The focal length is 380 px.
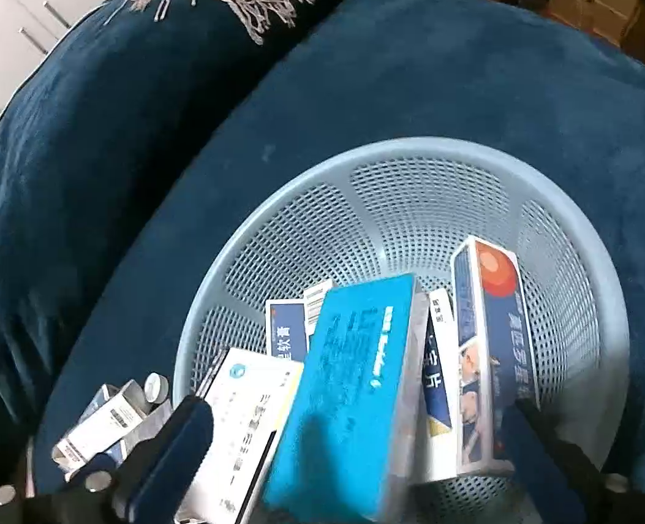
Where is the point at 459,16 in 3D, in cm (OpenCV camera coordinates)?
(17.5, -34.5, 41.6)

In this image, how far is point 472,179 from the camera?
210 mm

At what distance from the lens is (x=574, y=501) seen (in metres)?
0.055

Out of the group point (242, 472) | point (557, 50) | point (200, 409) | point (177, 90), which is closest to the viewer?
point (200, 409)

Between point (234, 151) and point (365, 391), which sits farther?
point (234, 151)

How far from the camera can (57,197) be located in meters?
0.426

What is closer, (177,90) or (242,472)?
(242,472)

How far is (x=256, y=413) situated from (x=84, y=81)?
50.8cm

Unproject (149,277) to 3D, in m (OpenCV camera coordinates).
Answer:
(-0.227, 0.015, 0.459)

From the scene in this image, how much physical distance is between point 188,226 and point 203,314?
0.233 meters

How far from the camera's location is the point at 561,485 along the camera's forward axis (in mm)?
62

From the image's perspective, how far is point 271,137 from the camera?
461mm

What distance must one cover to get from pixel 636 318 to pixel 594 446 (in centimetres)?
11.6

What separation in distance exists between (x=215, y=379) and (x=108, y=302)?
379 millimetres

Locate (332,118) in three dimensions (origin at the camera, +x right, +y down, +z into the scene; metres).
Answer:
(0.009, -0.167, 0.418)

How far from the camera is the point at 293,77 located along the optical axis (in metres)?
0.512

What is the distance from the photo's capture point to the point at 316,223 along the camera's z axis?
0.280m

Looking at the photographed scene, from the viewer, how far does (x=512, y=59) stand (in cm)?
33.1

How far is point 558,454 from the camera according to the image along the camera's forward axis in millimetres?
70

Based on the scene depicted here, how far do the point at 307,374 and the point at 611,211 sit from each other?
0.234 meters

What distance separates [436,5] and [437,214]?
42.4 cm

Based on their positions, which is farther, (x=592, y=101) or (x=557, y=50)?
(x=557, y=50)

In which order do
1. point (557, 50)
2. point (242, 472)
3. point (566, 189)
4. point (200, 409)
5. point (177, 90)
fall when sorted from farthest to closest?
point (177, 90) > point (557, 50) > point (566, 189) > point (242, 472) > point (200, 409)
